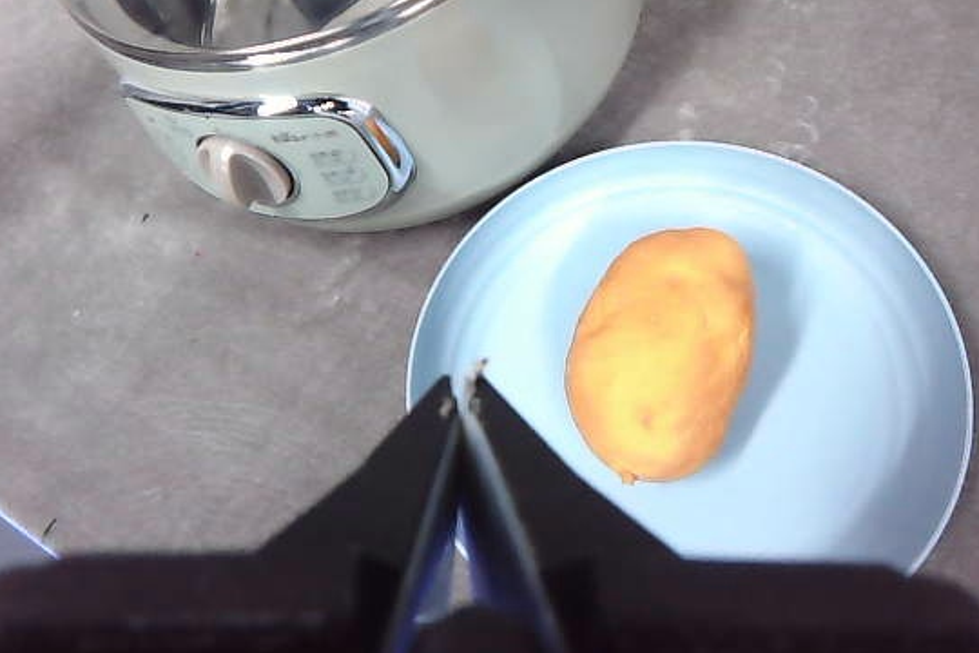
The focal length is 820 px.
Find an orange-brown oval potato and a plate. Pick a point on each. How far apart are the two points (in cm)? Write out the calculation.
Orange-brown oval potato: at (662, 341), depth ~ 27.4 cm
Plate: at (840, 463), depth ~ 29.4 cm
Offset across the image ~ 8.2 cm
Depth offset = 29.4 - 27.4 = 2.0 cm
Straight-line distance = sqrt(offset across the image**2 + depth offset**2) = sqrt(8.2**2 + 2.0**2) = 8.4 cm
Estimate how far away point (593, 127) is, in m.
0.398
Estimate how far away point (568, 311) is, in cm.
34.9
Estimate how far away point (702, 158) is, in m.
0.349
